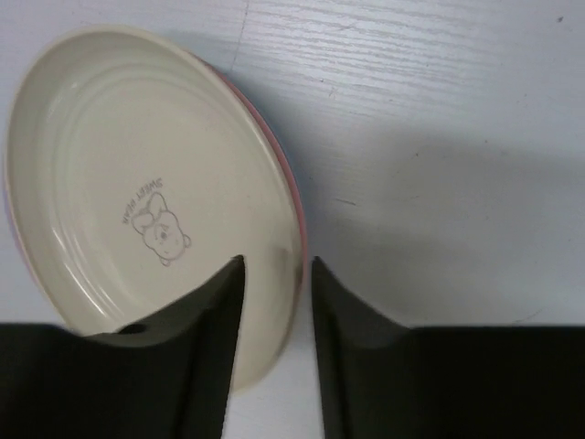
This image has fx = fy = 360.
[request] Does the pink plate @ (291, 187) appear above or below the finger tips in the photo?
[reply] above
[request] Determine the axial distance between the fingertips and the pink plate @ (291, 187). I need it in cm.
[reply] around 3.9 cm
